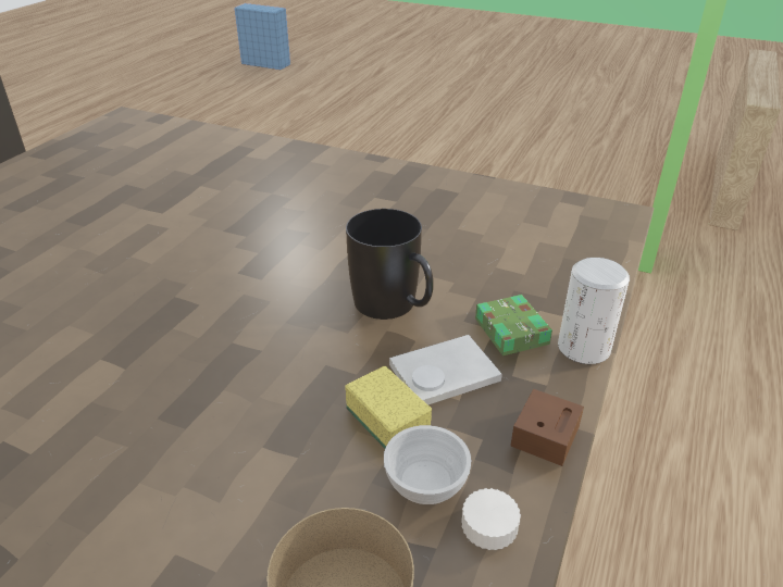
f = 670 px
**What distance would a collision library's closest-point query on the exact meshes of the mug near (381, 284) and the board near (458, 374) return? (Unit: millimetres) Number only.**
57

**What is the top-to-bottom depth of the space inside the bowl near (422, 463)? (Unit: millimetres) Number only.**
35

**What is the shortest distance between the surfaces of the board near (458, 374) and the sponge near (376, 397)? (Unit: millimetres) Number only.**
11

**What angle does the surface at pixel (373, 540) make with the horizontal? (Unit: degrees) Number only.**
87

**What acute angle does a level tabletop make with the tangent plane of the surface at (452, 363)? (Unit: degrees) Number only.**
0

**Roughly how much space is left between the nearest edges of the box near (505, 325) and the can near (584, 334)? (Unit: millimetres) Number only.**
10

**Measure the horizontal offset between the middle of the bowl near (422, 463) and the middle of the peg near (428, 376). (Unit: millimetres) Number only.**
144

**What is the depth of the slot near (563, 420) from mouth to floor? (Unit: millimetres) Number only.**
4

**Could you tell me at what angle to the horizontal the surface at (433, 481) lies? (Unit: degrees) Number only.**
0

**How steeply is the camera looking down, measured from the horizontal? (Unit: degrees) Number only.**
36

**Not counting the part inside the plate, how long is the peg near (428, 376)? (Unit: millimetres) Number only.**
6

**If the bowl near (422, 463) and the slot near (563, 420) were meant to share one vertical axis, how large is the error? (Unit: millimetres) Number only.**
161

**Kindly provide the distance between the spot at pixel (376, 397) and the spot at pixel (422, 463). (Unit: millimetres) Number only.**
88

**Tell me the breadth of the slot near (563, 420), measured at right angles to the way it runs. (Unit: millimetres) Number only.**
10

